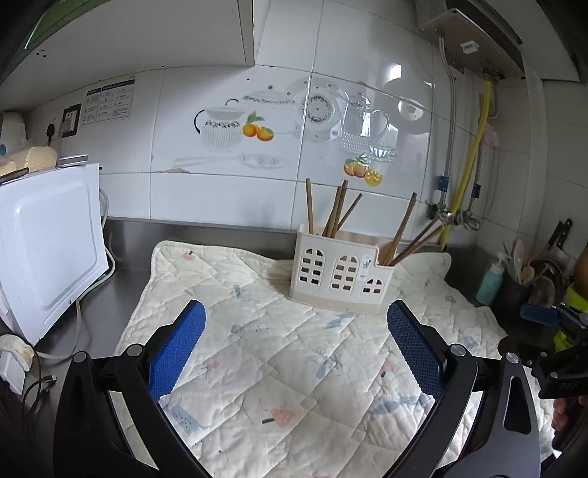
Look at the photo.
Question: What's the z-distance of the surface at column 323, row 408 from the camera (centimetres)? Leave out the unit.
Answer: 21.6

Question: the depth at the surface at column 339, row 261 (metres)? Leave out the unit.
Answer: 0.397

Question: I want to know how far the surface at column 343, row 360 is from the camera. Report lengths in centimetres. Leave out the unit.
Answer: 29.7

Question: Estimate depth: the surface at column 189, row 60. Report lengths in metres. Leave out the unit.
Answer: 0.316

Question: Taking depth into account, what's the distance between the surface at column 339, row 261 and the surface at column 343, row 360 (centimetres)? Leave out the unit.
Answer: 17.2

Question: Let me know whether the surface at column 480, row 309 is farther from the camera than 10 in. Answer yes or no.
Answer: Yes

